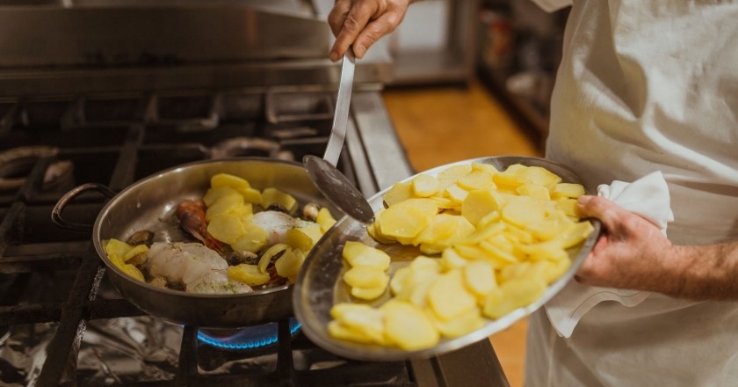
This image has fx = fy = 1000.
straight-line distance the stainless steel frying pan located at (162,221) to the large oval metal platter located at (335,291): 36.9 centimeters
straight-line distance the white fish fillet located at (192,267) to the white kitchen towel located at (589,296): 46.0 centimeters
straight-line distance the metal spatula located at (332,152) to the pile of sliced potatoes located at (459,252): 27.7 centimeters
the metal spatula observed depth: 123.3 centimeters
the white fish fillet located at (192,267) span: 12.4 centimeters
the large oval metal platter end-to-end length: 31.9 centimeters
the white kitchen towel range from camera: 116.4 centimeters
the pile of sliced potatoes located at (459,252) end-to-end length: 29.5 centimeters
